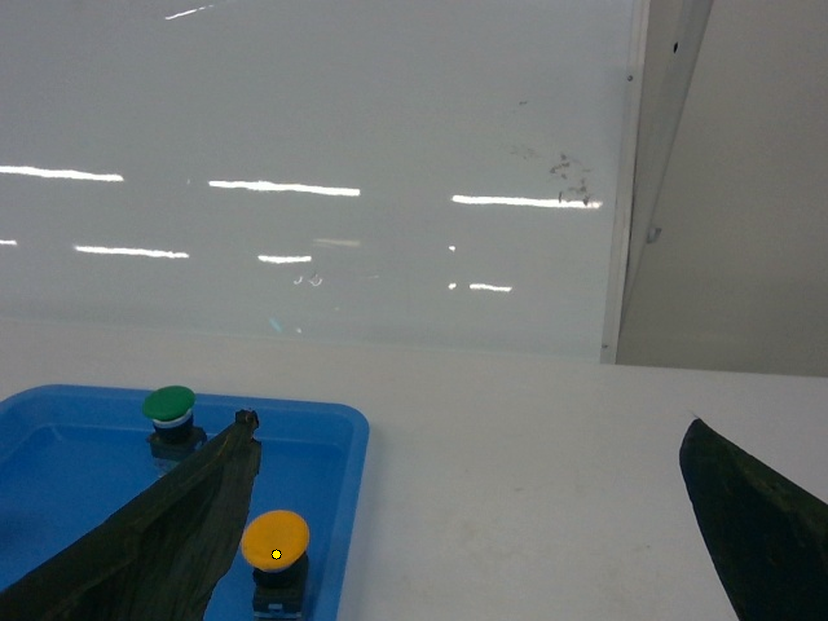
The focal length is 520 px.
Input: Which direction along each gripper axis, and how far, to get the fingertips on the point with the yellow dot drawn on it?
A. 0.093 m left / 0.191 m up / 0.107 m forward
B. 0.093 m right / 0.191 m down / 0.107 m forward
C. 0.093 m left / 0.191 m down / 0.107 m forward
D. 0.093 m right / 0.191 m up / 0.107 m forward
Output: C
